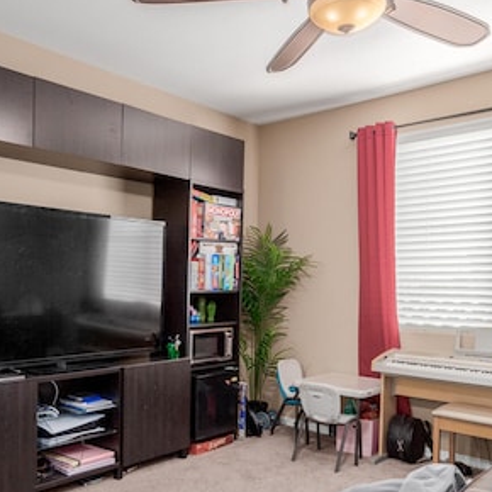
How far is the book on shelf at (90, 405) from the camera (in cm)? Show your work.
Endpoints: (59, 405), (114, 402)
Physical size ≈ 34.8 cm
Size in pixels = sqrt((114 - 59)^2 + (405 - 402)^2) = 55 px
Focal length ≈ 530 px
Depth = focal length * physical size / size in pixels = 530 * 34.8 / 55 = 335.3 cm
